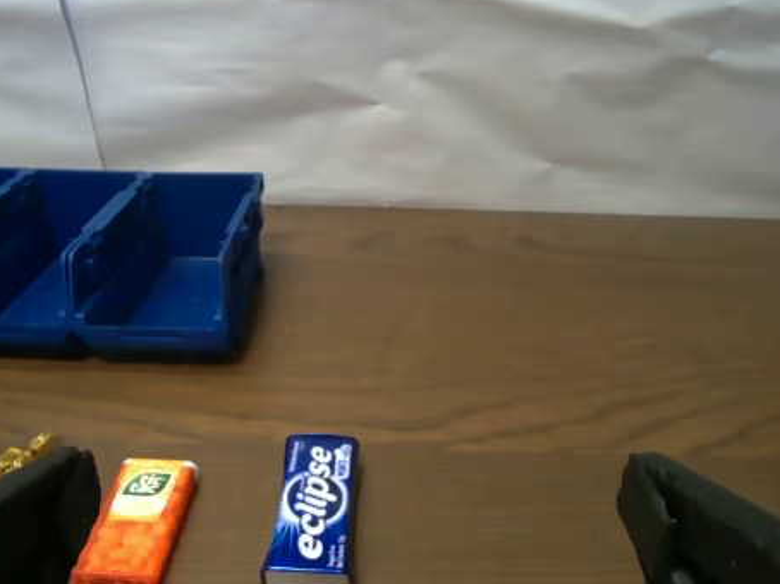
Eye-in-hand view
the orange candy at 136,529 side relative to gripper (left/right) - left
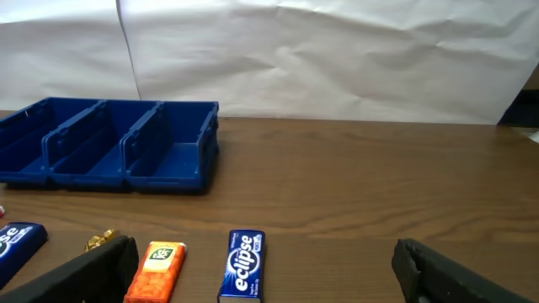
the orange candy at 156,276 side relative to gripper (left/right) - left
